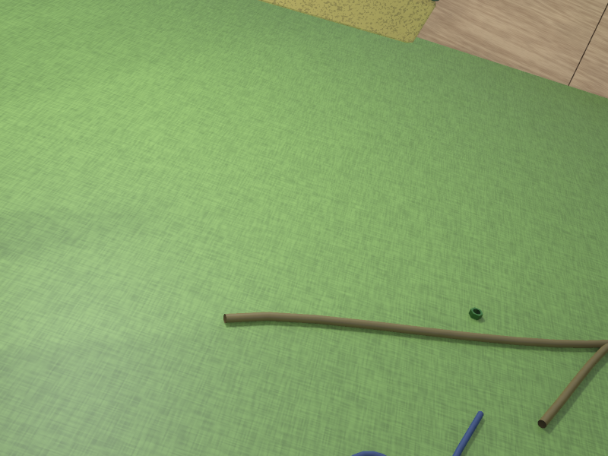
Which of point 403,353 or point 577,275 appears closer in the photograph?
point 403,353

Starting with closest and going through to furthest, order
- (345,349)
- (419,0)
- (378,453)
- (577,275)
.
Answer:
(419,0)
(378,453)
(345,349)
(577,275)

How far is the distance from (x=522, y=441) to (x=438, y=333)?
10.6cm

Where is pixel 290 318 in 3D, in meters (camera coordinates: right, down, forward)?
(-0.010, 0.067, 0.585)

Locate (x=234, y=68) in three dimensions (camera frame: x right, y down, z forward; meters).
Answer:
(-0.084, -0.193, 0.952)

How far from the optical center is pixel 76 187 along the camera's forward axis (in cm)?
66.1

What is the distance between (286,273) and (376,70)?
1.692ft

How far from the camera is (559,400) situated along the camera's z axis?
58.7cm

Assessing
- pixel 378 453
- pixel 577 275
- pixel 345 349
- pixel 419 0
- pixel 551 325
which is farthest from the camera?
pixel 577 275

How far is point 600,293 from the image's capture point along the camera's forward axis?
741 millimetres

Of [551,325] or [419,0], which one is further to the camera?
[551,325]

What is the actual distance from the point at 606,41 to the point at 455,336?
0.92 m

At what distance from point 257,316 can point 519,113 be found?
64.2cm

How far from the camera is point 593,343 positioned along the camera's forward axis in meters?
0.66

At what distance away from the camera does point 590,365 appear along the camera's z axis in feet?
2.08

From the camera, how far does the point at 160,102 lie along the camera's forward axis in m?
0.83

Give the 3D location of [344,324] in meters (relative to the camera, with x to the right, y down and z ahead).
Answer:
(0.031, 0.073, 0.598)

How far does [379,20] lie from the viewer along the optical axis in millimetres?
333

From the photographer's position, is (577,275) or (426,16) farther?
(577,275)

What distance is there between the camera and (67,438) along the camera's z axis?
1.486 ft

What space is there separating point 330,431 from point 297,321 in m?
0.10

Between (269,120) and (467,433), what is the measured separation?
1.448ft

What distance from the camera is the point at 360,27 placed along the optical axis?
33.5cm
